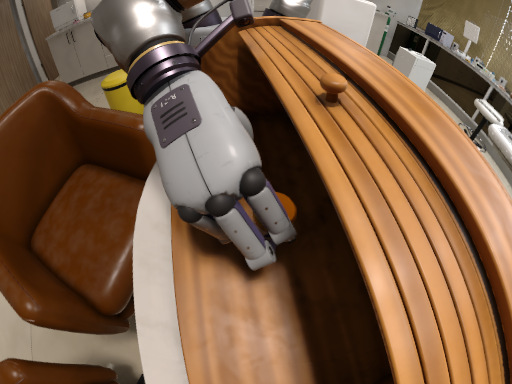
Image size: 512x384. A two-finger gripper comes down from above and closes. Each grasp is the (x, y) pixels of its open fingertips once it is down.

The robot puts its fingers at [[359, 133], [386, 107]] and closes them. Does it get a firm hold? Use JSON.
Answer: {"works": false, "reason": "misses"}

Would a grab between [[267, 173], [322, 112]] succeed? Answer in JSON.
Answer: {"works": false, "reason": "misses"}

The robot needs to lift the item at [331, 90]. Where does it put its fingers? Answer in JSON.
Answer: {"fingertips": [[301, 92], [364, 101]]}

